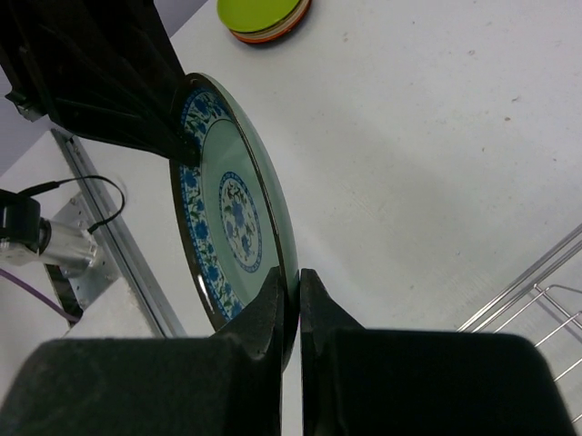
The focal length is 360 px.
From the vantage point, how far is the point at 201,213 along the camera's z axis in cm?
23.2

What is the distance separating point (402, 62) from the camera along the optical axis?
490 mm

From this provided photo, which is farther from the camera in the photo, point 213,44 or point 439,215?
point 213,44

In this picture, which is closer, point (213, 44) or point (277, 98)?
point (277, 98)

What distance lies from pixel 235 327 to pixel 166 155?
0.518ft

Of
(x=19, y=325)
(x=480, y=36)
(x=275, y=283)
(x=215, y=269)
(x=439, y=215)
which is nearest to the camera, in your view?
(x=275, y=283)

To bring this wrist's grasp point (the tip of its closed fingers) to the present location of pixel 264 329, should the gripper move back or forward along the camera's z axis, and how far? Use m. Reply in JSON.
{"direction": "back", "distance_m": 0.066}

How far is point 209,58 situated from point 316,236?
39.0 cm

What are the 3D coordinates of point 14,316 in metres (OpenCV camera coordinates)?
(-0.482, 0.165, 0.605)

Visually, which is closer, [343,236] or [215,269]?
[215,269]

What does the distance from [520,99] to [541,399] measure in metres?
0.487

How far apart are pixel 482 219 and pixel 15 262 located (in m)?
0.607

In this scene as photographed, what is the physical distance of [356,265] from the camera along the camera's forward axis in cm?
43.2

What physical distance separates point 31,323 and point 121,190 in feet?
0.867

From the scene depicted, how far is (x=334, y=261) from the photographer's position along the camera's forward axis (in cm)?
44.3

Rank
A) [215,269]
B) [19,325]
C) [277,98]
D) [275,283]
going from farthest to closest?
[19,325], [277,98], [215,269], [275,283]

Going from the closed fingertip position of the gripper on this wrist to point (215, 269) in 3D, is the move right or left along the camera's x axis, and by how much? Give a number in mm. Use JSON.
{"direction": "left", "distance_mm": 50}

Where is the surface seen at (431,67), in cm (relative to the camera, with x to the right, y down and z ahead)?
(18.1, -20.3, 47.2)

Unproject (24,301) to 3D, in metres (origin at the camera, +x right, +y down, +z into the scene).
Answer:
(-0.466, 0.139, 0.607)

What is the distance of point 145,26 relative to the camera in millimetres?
187

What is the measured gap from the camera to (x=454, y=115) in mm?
443

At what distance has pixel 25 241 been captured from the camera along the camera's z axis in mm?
468

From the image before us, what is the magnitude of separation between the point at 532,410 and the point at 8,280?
0.815 m

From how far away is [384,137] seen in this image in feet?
1.531

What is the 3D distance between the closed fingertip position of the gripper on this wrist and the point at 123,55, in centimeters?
14.2

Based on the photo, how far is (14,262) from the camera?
1.592 ft

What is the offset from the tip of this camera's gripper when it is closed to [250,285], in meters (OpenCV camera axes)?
(-0.023, 0.013, 0.052)
